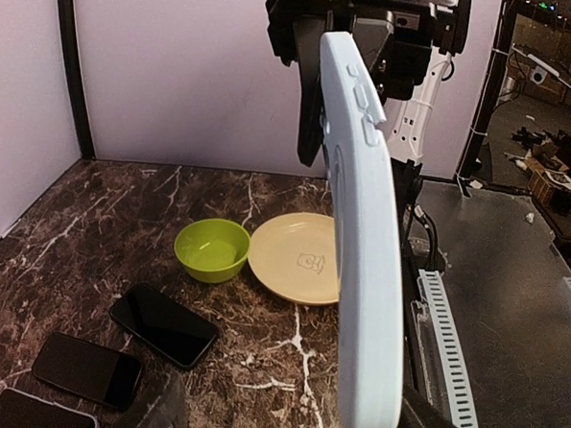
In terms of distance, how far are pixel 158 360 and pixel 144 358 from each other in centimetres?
2.0

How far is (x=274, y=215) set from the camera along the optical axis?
62.1 cm

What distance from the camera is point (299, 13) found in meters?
0.160

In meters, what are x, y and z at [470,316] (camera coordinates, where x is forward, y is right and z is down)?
(0.447, 0.293, 0.160)

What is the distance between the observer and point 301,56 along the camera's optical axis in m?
0.156

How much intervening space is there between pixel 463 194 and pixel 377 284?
31.52 inches

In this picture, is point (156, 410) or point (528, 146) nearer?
point (156, 410)

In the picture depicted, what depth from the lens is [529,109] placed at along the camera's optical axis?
4.341m

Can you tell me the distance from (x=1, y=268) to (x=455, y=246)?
0.854 m

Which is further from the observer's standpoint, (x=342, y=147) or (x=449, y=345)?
(x=449, y=345)

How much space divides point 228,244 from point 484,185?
0.698 meters

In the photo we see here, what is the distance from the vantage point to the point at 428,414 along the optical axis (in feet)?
0.203

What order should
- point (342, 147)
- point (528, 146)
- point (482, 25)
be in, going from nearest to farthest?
1. point (342, 147)
2. point (482, 25)
3. point (528, 146)

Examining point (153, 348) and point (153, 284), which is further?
point (153, 284)

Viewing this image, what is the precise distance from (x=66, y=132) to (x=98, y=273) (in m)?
0.485

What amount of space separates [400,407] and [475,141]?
806 mm

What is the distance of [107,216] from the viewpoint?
0.576 m

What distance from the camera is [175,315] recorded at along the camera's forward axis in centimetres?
40.8

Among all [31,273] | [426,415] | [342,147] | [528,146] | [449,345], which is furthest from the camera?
[528,146]

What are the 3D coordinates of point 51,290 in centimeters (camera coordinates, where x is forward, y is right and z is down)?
(41.7, -36.7, 12.0)

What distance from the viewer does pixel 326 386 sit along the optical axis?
35.7 cm

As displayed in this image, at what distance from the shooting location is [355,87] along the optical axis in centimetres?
10.1

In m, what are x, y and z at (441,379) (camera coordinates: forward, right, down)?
(0.362, 0.207, 0.216)
